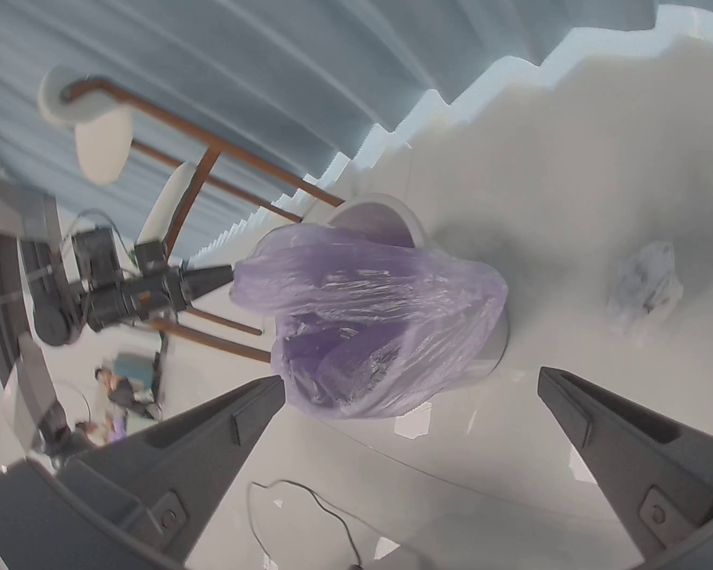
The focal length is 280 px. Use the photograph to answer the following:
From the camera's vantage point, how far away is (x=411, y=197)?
1.879ft

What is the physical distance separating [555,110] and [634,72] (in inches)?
6.25

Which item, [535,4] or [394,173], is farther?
[394,173]

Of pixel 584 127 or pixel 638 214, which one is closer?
pixel 638 214

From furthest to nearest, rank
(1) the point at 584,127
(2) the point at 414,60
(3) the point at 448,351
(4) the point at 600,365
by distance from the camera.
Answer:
(2) the point at 414,60 → (1) the point at 584,127 → (4) the point at 600,365 → (3) the point at 448,351

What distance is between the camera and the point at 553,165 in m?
0.332

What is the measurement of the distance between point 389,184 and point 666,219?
0.566 m

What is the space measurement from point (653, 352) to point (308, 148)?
3.210 ft

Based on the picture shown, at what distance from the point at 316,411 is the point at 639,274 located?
0.347 m

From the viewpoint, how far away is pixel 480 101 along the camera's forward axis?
0.473 m

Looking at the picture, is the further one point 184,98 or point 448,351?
point 184,98

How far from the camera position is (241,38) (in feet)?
1.620

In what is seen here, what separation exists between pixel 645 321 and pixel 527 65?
54.0 cm

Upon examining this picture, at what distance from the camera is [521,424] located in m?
0.307

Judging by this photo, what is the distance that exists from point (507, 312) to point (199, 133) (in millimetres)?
659

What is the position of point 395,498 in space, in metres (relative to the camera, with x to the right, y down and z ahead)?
(0.050, 0.372, 0.424)

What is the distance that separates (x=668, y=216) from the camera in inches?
7.63

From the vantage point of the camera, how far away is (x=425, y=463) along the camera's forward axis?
400 mm

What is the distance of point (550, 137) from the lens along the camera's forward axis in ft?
1.110

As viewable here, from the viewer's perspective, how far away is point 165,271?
33.1 centimetres

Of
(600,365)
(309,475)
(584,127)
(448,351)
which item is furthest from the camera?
(309,475)

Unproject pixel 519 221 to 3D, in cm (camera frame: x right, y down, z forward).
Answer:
(24.8, -9.4, 37.0)

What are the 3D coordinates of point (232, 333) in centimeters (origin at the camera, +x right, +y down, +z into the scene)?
(-54.9, 21.8, 121.6)
